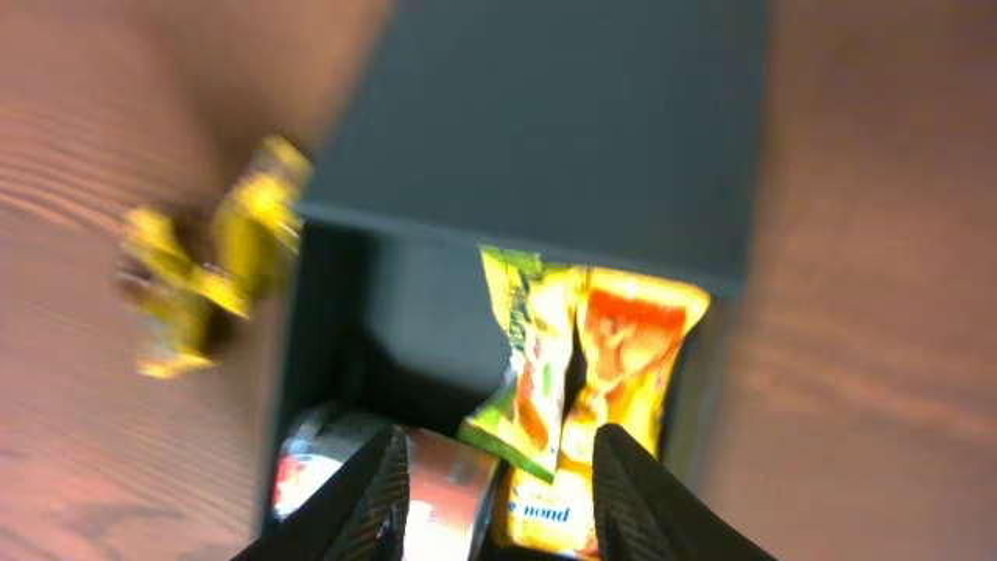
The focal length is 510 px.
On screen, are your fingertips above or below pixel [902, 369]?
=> In the photo, the fingertips are below pixel [902, 369].
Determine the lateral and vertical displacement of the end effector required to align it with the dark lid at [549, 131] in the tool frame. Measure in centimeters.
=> Move 2.5 cm right and 3.5 cm up.
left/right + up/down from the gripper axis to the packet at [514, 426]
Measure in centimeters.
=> Go 1.0 cm right and 10.6 cm down.
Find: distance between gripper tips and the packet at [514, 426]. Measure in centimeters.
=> About 17.0 cm from the packet at [514, 426].
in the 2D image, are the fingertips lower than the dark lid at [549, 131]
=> Yes.
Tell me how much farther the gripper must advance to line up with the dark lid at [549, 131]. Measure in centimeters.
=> Something like 17.2 cm.
